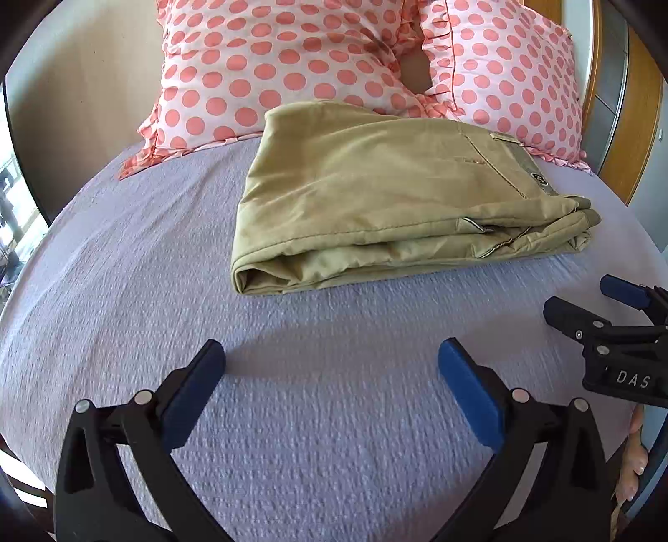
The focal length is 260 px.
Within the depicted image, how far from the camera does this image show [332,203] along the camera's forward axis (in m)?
0.150

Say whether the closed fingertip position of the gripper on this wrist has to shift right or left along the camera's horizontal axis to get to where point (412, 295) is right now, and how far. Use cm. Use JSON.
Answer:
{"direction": "right", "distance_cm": 4.3}

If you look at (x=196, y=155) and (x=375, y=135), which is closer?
(x=375, y=135)

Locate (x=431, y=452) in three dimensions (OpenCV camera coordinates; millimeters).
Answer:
(41, 74, 81)

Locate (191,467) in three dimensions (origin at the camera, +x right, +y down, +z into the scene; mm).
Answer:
(-61, 84, 73)

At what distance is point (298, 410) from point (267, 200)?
12.4 cm

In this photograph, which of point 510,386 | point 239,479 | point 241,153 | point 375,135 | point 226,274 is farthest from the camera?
point 241,153

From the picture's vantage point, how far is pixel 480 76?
271 mm

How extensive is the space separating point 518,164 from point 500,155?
25 millimetres

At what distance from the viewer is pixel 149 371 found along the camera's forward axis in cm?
10.0

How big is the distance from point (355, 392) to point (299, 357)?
1.19 inches

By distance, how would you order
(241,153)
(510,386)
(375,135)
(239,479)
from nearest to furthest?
(239,479) < (510,386) < (375,135) < (241,153)

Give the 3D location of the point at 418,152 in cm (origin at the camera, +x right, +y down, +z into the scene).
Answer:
(7.7, -11.1, 20.8)

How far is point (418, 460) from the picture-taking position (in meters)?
0.079

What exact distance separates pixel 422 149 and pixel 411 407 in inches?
8.63

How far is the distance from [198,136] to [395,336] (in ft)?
1.091

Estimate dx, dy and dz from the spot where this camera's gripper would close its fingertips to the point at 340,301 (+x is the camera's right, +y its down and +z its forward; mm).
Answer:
(4, -20, 2)

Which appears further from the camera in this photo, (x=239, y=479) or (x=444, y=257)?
(x=444, y=257)

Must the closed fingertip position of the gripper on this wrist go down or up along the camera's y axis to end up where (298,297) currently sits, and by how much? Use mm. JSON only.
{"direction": "up", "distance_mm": 22}

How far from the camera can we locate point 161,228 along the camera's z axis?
0.568 ft

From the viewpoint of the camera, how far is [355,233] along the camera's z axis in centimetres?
11.6

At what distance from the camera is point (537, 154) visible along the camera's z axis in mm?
319

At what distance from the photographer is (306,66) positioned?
0.840 feet

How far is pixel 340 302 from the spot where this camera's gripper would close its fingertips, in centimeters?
2.0

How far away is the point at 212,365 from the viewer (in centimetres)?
9.3

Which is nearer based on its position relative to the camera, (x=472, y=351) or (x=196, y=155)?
(x=472, y=351)

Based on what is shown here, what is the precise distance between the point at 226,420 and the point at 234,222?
0.433 feet
